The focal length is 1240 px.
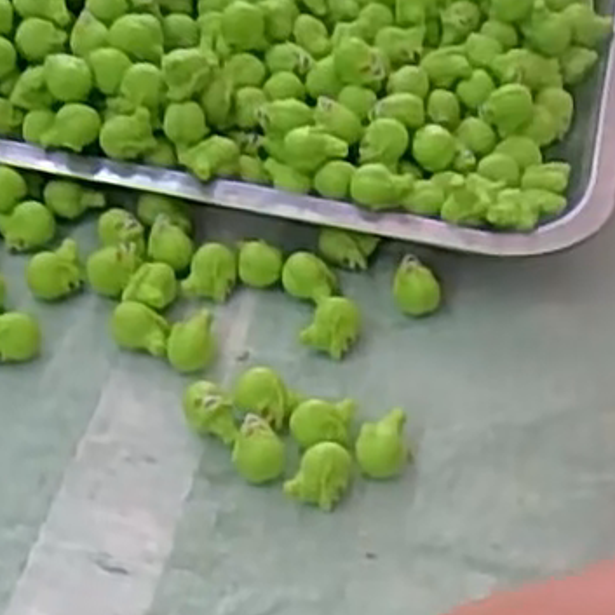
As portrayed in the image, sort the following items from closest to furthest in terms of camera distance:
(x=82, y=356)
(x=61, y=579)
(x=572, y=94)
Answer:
1. (x=61, y=579)
2. (x=82, y=356)
3. (x=572, y=94)

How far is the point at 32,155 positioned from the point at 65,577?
16.1 cm

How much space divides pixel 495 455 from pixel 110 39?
205 millimetres

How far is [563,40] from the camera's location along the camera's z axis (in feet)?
1.640

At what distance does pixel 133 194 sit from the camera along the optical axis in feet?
1.478

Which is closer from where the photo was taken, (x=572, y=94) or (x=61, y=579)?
(x=61, y=579)

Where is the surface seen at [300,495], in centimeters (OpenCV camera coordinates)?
(-0.2, 5.8, 38.0)

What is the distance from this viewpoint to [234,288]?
43.8cm

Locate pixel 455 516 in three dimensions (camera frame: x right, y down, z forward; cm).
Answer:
(4.6, 6.5, 38.2)

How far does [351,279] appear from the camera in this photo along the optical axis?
0.446m

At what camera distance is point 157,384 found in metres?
0.413

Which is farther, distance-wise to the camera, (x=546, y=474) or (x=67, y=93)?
(x=67, y=93)

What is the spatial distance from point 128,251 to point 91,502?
3.76 inches

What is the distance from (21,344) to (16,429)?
30 mm

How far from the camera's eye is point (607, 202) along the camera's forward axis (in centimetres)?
44.2

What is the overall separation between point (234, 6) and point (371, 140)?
0.272 ft

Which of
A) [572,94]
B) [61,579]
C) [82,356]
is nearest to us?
[61,579]

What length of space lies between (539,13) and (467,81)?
0.043 metres

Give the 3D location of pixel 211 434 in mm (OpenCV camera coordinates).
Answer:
(-30, 40, 393)

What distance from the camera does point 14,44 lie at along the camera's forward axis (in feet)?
1.530

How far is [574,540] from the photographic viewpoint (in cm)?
37.6

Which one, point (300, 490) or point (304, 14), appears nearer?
point (300, 490)

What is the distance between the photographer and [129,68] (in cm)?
45.1
